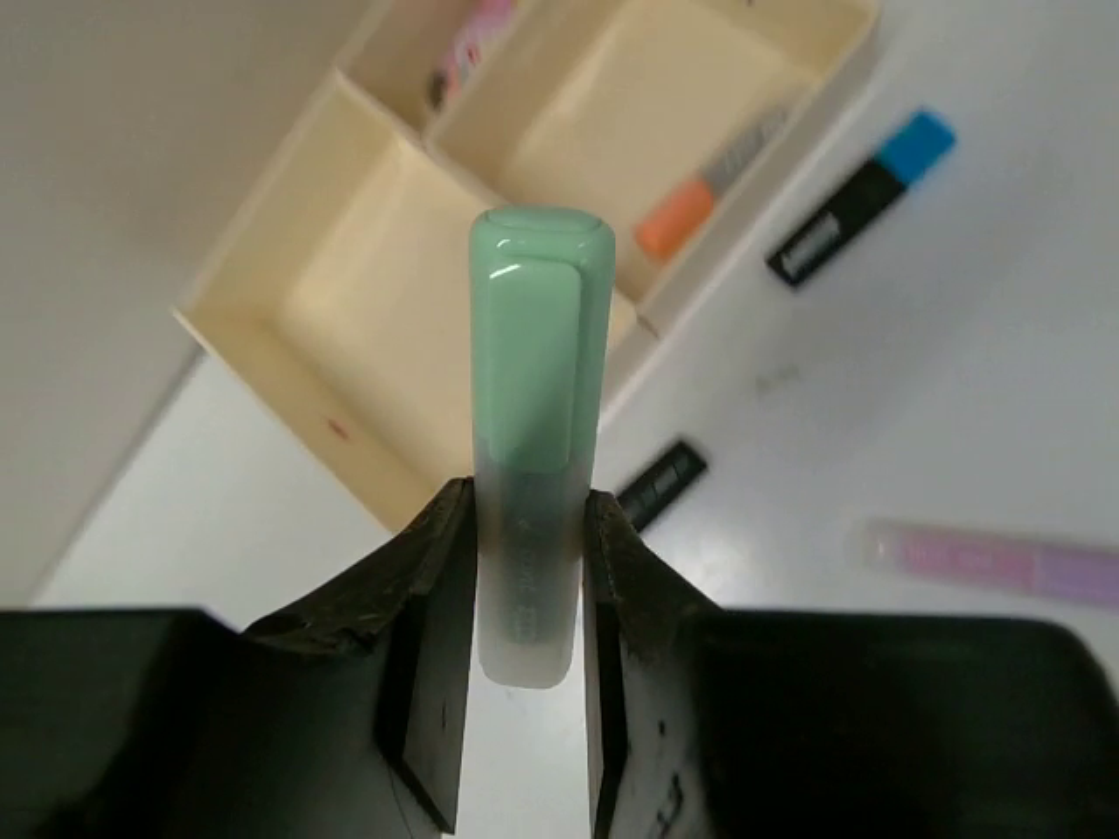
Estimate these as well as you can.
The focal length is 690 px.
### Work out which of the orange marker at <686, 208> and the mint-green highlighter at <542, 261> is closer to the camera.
mint-green highlighter

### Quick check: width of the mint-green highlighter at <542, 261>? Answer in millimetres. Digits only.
21

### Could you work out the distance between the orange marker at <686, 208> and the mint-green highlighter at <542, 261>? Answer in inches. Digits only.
11.1

